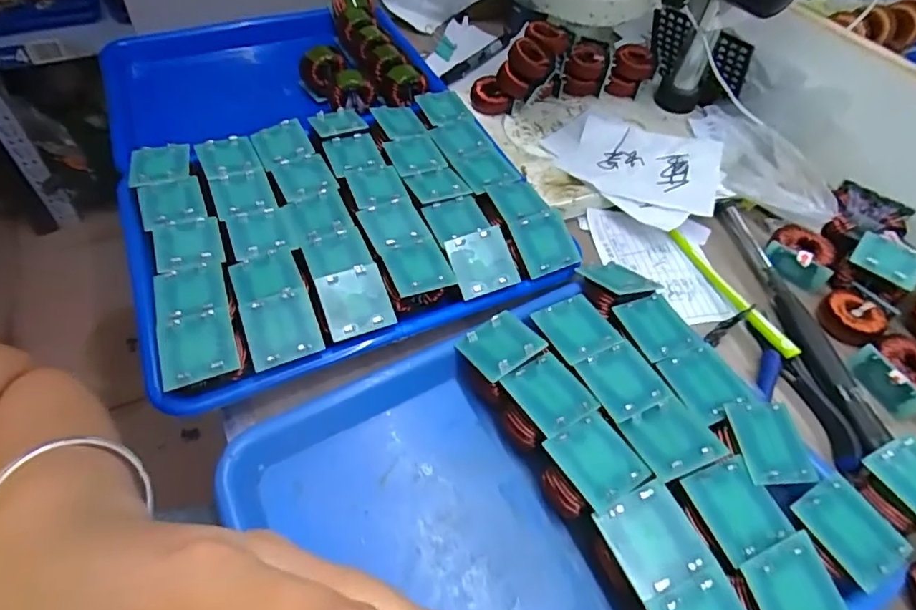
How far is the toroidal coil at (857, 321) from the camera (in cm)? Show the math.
Edge pixels: (819, 303), (883, 334)
Physical span ~ 5.7 cm
Span in pixels = sqrt((883 - 819)**2 + (334 - 303)**2) = 71 px
Focal length ~ 540 px
Depth = focal length * physical span / span in pixels = 540 * 5.7 / 71 = 43.4 cm
